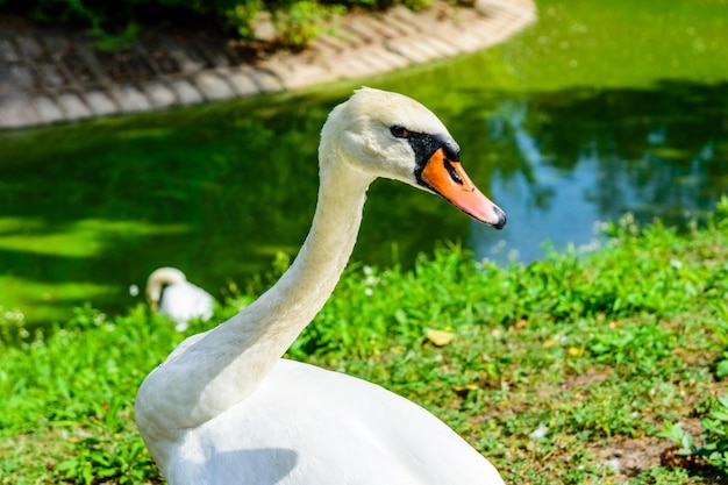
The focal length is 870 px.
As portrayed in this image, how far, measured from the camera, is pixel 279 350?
246cm

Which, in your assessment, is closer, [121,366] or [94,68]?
[121,366]

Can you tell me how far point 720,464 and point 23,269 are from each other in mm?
5093

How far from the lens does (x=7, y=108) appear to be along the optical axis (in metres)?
9.14

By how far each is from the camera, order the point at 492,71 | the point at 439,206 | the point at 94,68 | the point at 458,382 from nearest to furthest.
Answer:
the point at 458,382, the point at 439,206, the point at 94,68, the point at 492,71

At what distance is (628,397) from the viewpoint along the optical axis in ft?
11.1

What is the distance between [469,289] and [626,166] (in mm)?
4557

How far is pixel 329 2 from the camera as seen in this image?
13023 mm

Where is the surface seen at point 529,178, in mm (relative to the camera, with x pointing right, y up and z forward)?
(1596, 616, 8375)

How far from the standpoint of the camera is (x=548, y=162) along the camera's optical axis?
29.0 feet

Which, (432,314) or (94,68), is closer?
(432,314)

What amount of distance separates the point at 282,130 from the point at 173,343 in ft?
17.9

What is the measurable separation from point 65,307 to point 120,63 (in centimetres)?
529

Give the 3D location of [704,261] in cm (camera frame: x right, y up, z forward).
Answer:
(197, -11, 505)

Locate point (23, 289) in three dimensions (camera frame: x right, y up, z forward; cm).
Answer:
(-235, -32, 602)

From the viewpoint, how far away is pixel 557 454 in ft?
10.2

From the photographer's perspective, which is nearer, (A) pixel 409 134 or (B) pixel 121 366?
(A) pixel 409 134

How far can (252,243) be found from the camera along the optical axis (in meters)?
6.75

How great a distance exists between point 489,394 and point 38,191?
5541 millimetres

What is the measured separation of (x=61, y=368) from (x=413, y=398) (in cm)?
184

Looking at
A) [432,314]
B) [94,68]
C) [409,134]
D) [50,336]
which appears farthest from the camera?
[94,68]

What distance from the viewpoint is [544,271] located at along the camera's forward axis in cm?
479

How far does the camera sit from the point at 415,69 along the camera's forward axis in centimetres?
1209
